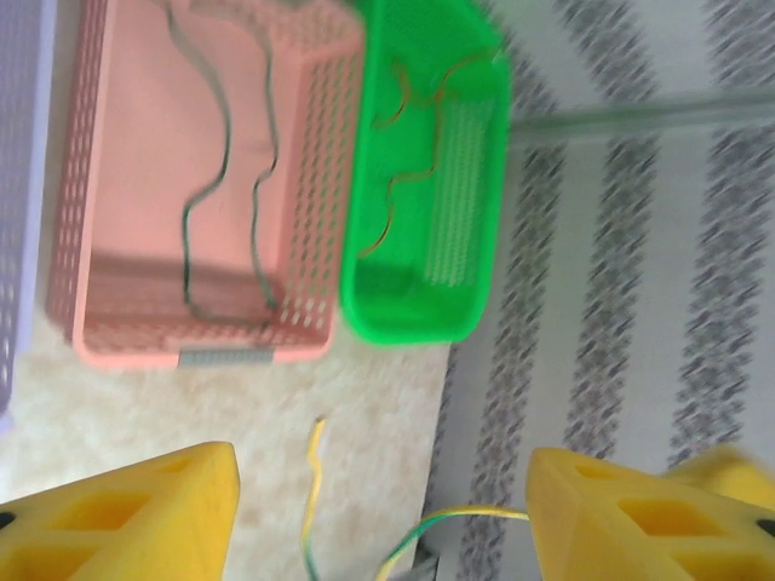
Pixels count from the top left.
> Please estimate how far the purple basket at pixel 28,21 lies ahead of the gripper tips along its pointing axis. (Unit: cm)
21.9 cm.
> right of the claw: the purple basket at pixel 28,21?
No.
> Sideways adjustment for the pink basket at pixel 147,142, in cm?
18.1 cm to the left.
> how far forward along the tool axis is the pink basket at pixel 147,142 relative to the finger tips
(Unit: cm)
30.6 cm.
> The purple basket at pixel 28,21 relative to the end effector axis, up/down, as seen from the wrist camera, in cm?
9.2 cm up.
